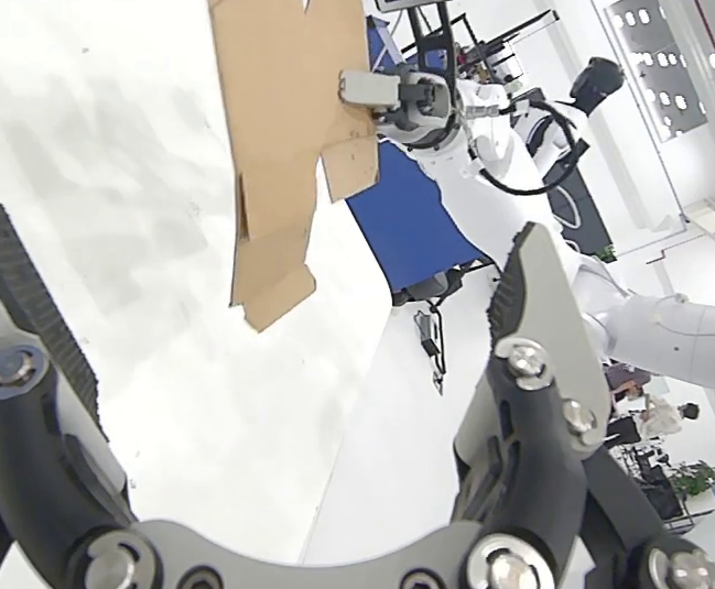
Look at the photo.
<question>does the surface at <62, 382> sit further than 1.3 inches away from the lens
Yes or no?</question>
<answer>yes</answer>
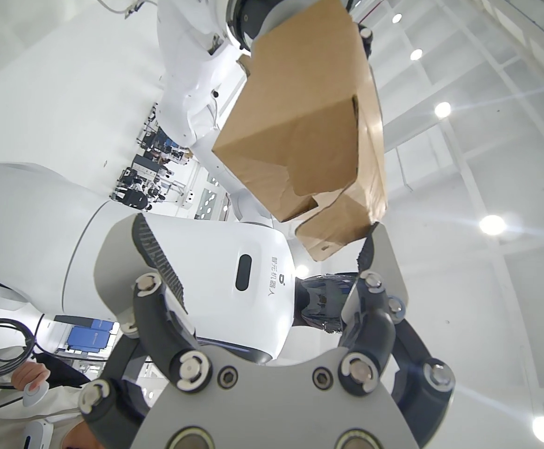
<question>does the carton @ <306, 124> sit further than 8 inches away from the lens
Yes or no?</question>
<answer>no</answer>
